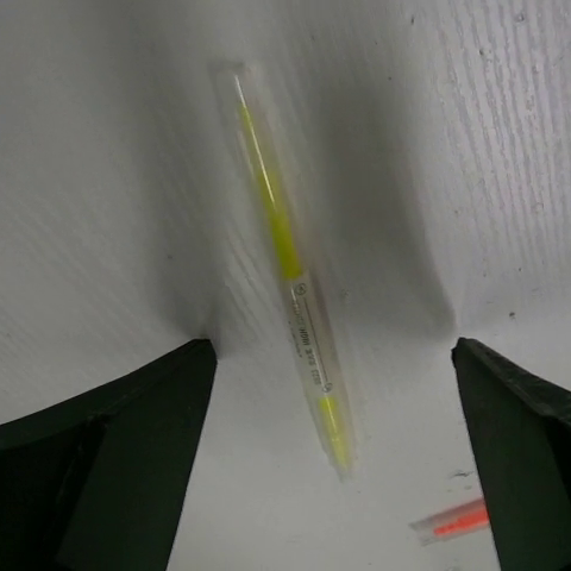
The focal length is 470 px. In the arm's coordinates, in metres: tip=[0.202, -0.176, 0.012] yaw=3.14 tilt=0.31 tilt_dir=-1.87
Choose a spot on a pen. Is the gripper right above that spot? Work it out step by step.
Pen: at (313, 339)
Going straight down, the gripper lands at: (333, 338)
Error right in the image ≈ -0.006 m
Error up in the image ≈ 0.000 m
Image right, in the arm's axes = (cos(yaw), sin(yaw)) = (cos(3.14), sin(3.14)) = (-1.000, 0.002)
Image up, in the arm's axes = (-sin(yaw), cos(yaw)) = (-0.002, -1.000)
Move = error right · image right + error up · image up = -0.006 · (-1.000, 0.002) + 0.000 · (-0.002, -1.000) = (0.006, 0.000) m
Target = tip + move = (0.202, -0.176) + (0.006, 0.000) = (0.208, -0.176) m
Distance to move = √(0.006² + 0.000²) = 0.006 m
Lined up (within 0.02 m)? 0.006 < 0.02, so yes
